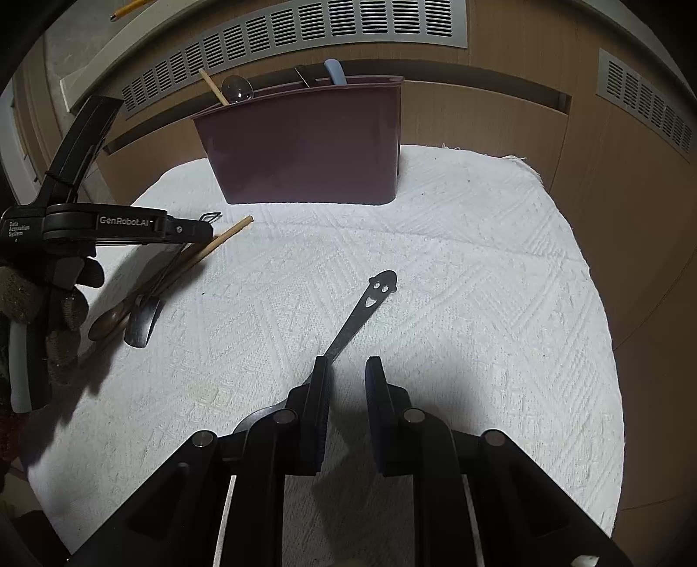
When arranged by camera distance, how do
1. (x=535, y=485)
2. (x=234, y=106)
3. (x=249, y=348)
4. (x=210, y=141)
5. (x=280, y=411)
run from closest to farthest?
1. (x=535, y=485)
2. (x=280, y=411)
3. (x=249, y=348)
4. (x=234, y=106)
5. (x=210, y=141)

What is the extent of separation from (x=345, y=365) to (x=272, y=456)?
74 millimetres

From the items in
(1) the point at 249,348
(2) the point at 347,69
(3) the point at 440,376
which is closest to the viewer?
(3) the point at 440,376

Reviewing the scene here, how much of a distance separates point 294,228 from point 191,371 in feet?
0.431

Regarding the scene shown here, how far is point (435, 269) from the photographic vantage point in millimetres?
165

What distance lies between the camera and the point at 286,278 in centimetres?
17.3

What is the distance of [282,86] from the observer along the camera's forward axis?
207 millimetres

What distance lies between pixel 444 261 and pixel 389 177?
0.086 meters

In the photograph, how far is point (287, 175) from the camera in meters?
0.213

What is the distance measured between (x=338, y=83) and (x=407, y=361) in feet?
0.775

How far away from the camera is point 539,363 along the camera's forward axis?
0.116 metres

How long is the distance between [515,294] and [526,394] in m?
0.066

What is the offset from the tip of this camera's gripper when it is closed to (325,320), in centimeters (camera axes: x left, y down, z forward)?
(1.3, -2.2, 2.0)

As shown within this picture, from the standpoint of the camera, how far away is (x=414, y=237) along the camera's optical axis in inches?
7.31

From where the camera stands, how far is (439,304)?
0.486 feet

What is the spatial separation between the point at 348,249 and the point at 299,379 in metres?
0.096

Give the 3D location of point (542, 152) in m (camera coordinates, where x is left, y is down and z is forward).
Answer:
(-0.269, -0.196, 0.255)

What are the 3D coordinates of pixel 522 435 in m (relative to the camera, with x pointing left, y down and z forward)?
(-0.084, 0.067, 0.095)

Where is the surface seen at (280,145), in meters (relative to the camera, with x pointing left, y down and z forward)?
(0.054, -0.122, 0.190)

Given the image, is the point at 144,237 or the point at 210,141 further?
the point at 210,141

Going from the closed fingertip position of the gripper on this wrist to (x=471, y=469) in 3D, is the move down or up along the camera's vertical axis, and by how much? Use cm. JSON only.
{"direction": "down", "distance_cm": 1.7}

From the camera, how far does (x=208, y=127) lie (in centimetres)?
18.2

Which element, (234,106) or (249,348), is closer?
(249,348)

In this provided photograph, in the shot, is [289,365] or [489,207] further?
[489,207]

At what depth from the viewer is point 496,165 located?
0.260 m

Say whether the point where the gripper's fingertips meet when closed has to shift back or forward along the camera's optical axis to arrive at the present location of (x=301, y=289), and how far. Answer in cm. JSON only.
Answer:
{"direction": "forward", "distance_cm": 3.7}

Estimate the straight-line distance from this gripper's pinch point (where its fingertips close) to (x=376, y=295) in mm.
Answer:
48
